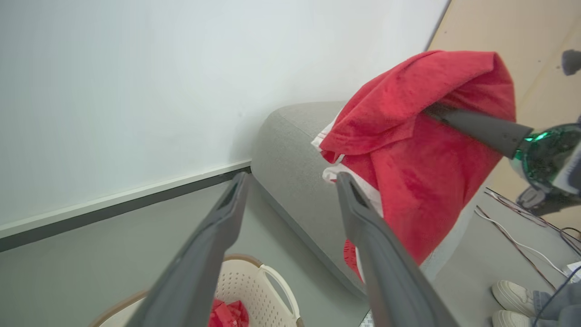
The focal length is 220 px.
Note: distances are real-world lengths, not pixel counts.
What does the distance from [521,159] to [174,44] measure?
1.994 feet

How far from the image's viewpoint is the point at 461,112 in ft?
0.63

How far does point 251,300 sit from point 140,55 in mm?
577

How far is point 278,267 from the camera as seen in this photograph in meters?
0.61

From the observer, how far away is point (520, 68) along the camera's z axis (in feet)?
3.35

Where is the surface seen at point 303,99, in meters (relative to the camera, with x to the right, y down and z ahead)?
(0.050, -0.290, 0.861)

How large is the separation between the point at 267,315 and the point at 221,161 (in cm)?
49.6

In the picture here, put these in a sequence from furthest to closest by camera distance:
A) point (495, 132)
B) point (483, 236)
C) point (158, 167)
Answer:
point (483, 236)
point (158, 167)
point (495, 132)

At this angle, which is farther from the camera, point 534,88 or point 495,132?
point 534,88

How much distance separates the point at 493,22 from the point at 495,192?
915 mm

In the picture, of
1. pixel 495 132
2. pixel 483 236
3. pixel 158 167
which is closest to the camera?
pixel 495 132

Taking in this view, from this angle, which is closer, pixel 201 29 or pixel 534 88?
pixel 201 29

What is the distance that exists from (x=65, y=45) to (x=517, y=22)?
5.600 feet

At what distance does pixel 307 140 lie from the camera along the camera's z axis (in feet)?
1.84

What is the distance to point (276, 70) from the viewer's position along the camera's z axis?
2.299 feet

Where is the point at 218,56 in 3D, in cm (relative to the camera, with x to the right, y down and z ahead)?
(-18.8, -30.0, 55.8)

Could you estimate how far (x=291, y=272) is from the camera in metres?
0.60

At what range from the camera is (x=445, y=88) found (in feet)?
0.59

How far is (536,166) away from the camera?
152 mm

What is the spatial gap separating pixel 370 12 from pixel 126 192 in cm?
104.5

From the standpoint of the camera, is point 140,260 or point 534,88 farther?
point 534,88

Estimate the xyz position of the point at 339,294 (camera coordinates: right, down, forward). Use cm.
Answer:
(13.0, 32.6, 58.8)

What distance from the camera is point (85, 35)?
36.9cm
